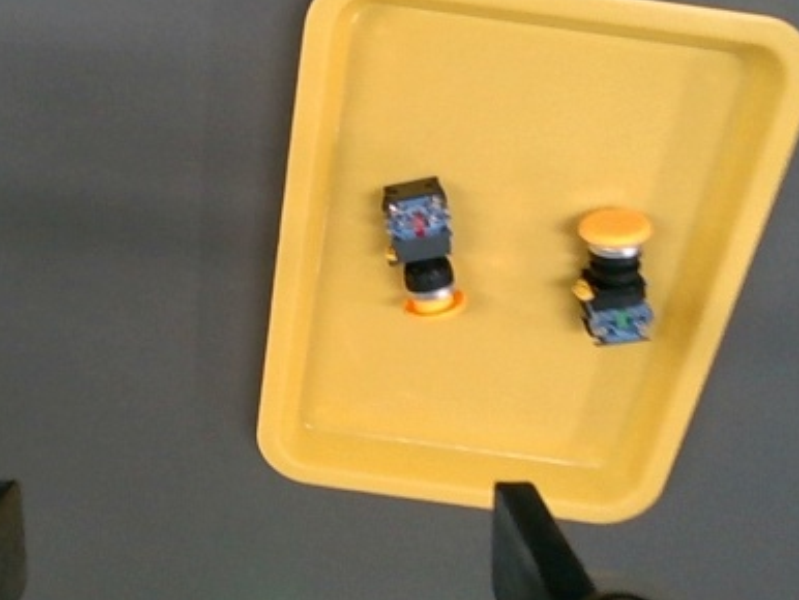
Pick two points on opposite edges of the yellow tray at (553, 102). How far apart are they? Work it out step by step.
True size ≈ 26.4 cm
Edge pixels: (281, 214), (741, 278)
Apparent size = sqrt((741 - 281)^2 + (278 - 214)^2) = 464 px
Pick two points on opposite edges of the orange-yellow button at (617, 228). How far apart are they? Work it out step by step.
True size ≈ 3.9 cm
Edge pixels: (578, 228), (650, 228)
Apparent size = 650 - 578 = 72 px
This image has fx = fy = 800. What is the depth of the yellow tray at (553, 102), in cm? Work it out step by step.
Depth = focal length * true size / apparent size = 800 * 26.4 / 464 = 45.5 cm
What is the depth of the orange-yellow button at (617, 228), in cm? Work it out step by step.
Depth = focal length * true size / apparent size = 800 * 3.9 / 72 = 43.3 cm
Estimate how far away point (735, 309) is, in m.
0.492
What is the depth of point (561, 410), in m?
0.528
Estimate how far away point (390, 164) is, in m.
0.471
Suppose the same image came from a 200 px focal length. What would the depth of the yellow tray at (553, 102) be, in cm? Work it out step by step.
Depth = focal length * true size / apparent size = 200 * 26.4 / 464 = 11.4 cm
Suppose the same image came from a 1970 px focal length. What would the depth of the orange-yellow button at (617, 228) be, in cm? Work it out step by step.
Depth = focal length * true size / apparent size = 1970 * 3.9 / 72 = 106.7 cm
